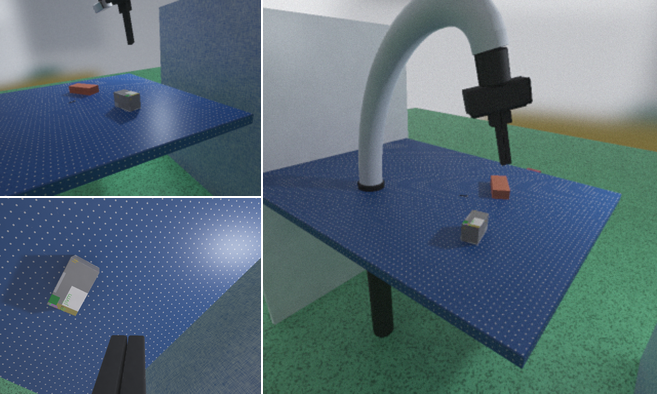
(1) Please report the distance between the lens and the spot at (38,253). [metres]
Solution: 0.276
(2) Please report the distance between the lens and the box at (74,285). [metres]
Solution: 0.252
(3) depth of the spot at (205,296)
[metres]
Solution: 0.360
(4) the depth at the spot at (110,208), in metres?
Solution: 0.272
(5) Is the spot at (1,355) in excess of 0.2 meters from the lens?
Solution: yep
